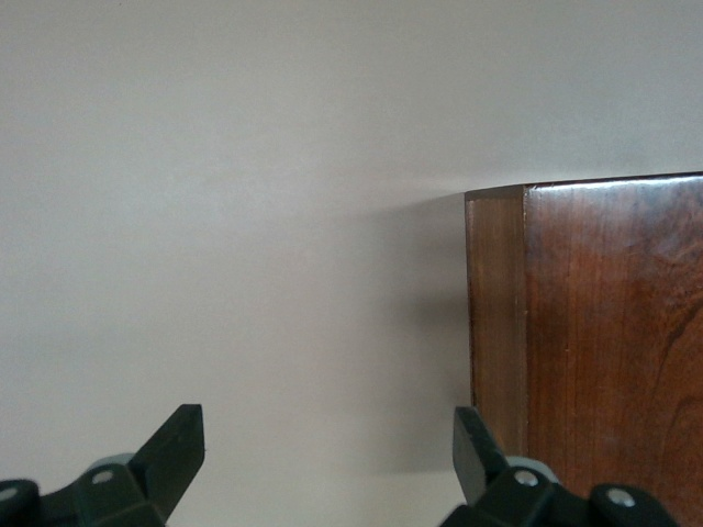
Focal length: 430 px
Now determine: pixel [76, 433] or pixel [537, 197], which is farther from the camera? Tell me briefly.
Farther: pixel [76, 433]
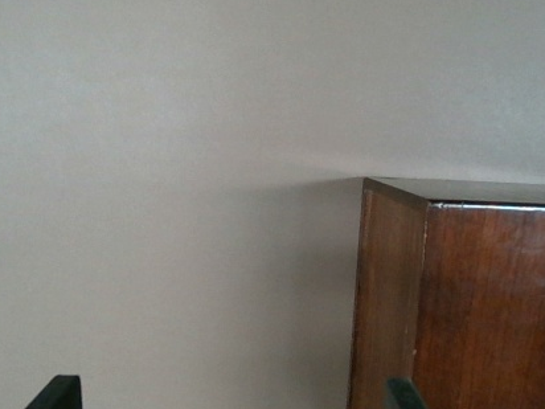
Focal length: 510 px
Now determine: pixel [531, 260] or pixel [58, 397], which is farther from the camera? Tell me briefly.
Farther: pixel [531, 260]
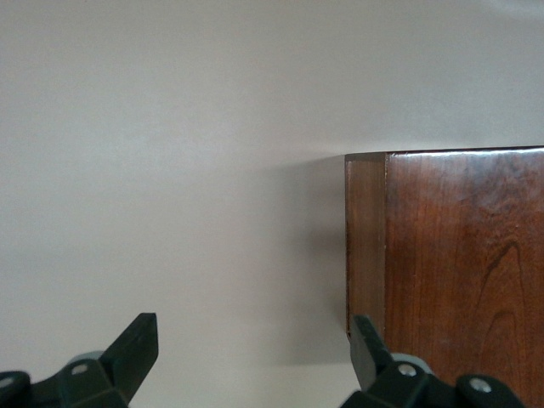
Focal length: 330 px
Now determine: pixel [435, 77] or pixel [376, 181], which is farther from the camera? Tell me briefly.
Farther: pixel [435, 77]
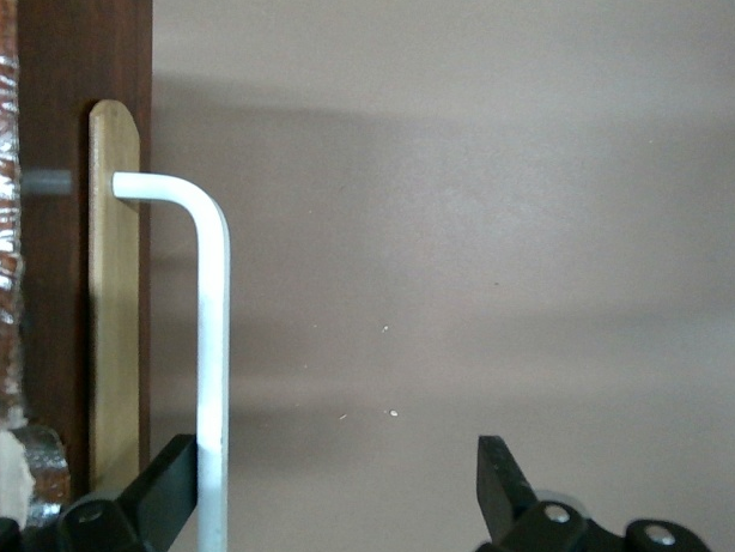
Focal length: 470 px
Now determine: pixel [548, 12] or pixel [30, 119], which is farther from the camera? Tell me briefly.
Farther: pixel [548, 12]
